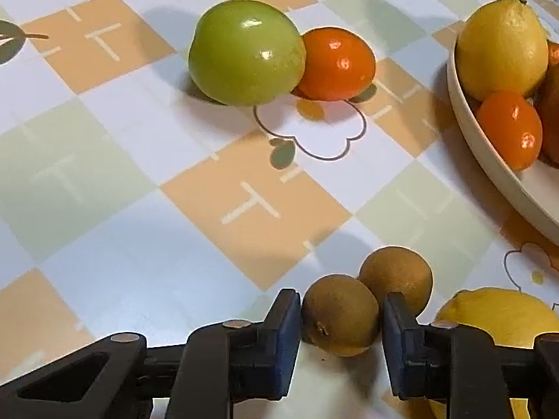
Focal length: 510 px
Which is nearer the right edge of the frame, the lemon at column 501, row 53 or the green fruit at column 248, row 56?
the lemon
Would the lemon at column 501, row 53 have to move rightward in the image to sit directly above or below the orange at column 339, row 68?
no
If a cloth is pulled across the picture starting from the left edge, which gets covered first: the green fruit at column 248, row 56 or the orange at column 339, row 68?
the green fruit
